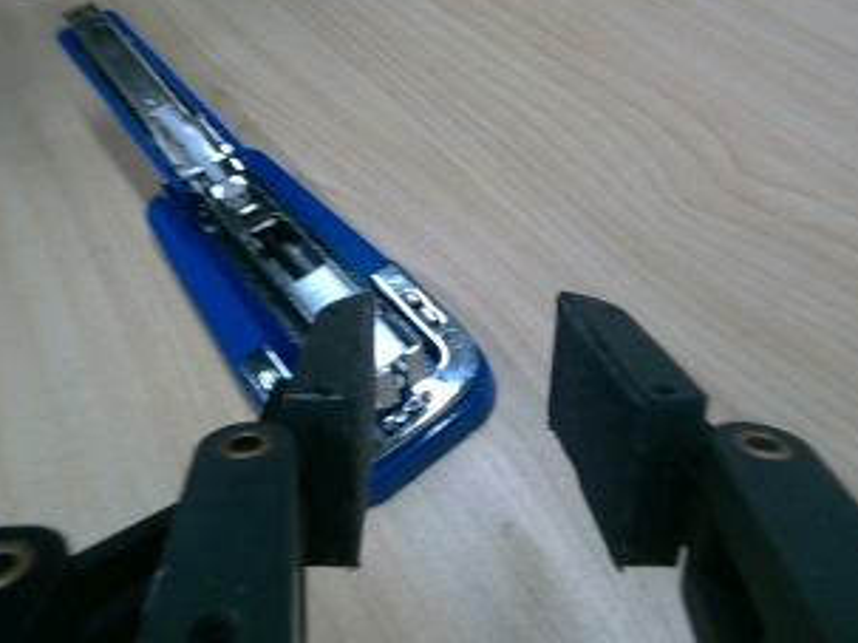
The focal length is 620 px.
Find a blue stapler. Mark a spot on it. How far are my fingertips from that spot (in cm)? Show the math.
Where the fingertips would meet: pixel (460, 338), depth: about 11.2 cm
Blue stapler: pixel (270, 256), depth: about 17.0 cm
Ahead = object depth - fingertip depth = 17.0 - 11.2 = 5.8 cm
Right of the fingertips: about -4.8 cm
Down from the fingertips: about -1.9 cm
Distance = sqrt(ahead^2 + right^2 + down^2) = sqrt(5.8^2 + (-4.8)^2 + (-1.9)^2) = 7.8 cm
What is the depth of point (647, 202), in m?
0.205
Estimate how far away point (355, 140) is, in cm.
23.8
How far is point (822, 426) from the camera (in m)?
0.156
